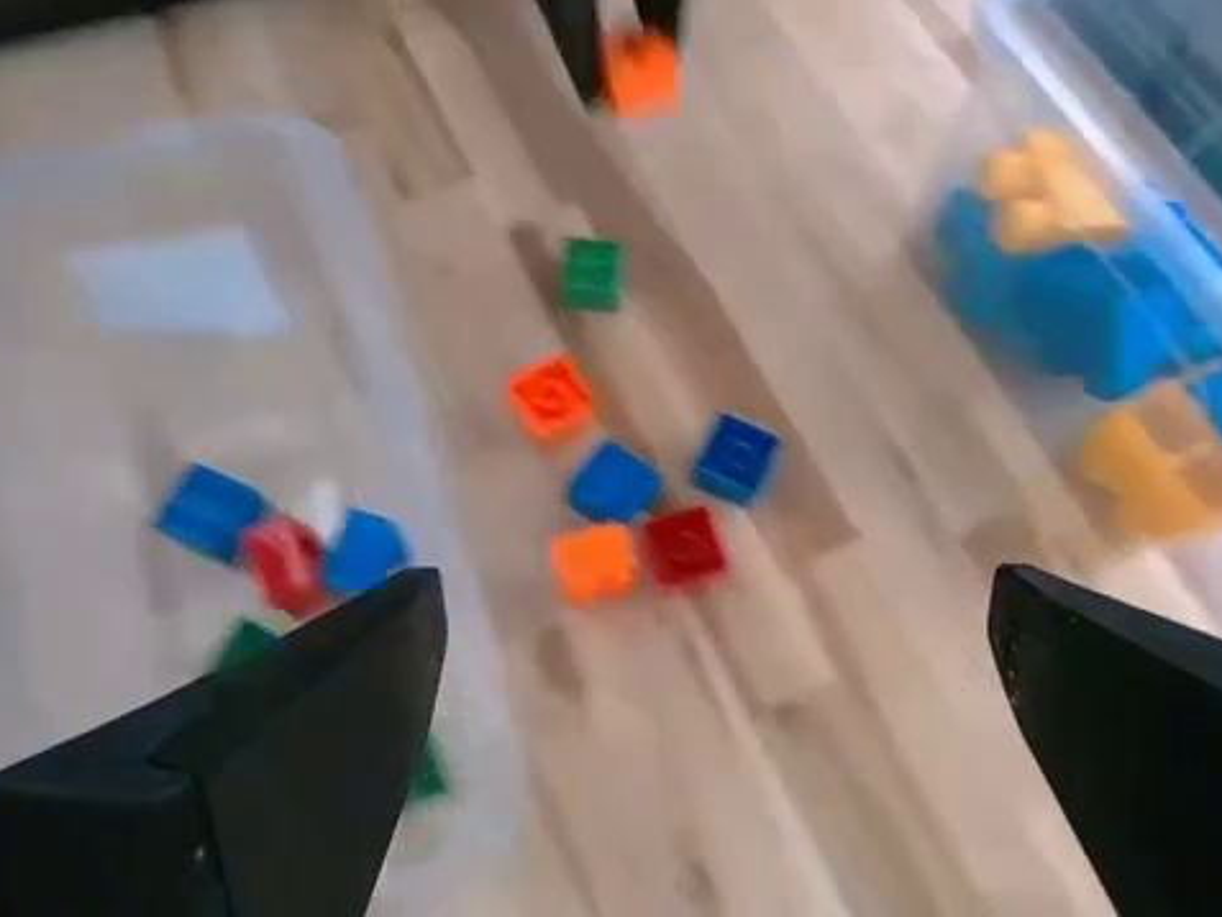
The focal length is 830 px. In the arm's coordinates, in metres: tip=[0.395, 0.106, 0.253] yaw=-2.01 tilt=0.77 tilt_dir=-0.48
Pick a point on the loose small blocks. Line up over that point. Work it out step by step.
Loose small blocks: at (621, 495)
Spot straight below the gripper: (645, 752)
Error right in the image: about -0.012 m
Error up in the image: about 0.107 m
Image right, in the arm's axes = (cos(yaw), sin(yaw)) = (cos(-2.01), sin(-2.01)) = (-0.425, -0.905)
Image up, in the arm's axes = (-sin(yaw), cos(yaw)) = (0.905, -0.425)
Move = error right * image right + error up * image up = -0.012 * (-0.425, -0.905) + 0.107 * (0.905, -0.425) = (0.102, -0.035) m
Target = tip + move = (0.395, 0.106) + (0.102, -0.035) = (0.497, 0.071) m
Distance to move = sqrt(0.102^2 + (-0.035)^2) = 0.108 m
Lined up before moving (within 0.02 m)? 0.108 >= 0.02, so no
